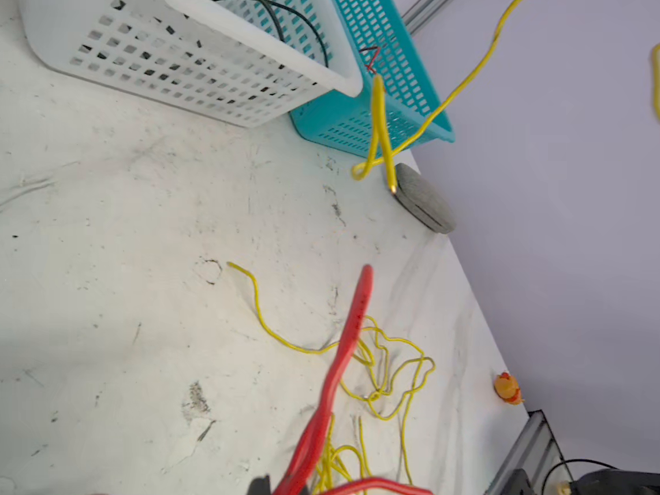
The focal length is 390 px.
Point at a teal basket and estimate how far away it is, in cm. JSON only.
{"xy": [333, 118], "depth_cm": 40.9}
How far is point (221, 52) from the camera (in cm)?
25.0
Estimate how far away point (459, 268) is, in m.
0.667
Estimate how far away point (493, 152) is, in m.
0.714
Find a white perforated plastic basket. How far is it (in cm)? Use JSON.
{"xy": [129, 27], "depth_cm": 22.1}
